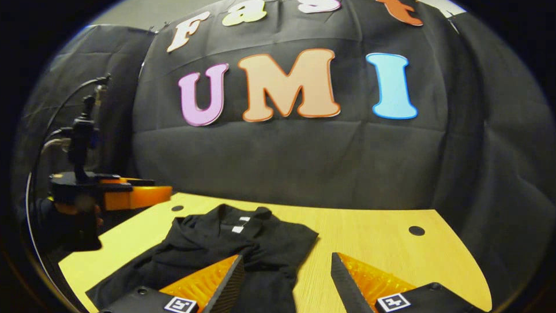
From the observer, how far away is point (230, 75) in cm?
74.0

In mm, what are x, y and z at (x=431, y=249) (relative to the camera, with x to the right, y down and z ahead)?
(406, 246, 315)

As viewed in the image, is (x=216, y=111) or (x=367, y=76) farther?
(x=216, y=111)

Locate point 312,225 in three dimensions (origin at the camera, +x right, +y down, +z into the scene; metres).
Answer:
(0.102, 0.225, 0.516)

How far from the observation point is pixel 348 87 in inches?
24.45

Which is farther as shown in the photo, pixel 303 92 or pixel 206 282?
pixel 303 92

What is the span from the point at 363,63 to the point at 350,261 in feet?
2.421

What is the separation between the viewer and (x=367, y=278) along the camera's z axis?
0.083 metres

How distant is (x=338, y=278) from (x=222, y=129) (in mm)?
770

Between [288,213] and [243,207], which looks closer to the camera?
[288,213]

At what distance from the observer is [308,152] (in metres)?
0.694

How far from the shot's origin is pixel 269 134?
0.728m

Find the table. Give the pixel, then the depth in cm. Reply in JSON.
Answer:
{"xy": [374, 238], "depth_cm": 41.5}

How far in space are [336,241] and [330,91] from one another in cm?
55.9

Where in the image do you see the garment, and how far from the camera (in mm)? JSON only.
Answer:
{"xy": [268, 247], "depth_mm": 388}

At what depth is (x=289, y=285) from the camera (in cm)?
27.5

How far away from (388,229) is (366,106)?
47.2 centimetres

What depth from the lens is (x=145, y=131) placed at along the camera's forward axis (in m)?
0.949

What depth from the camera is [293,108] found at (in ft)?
2.257
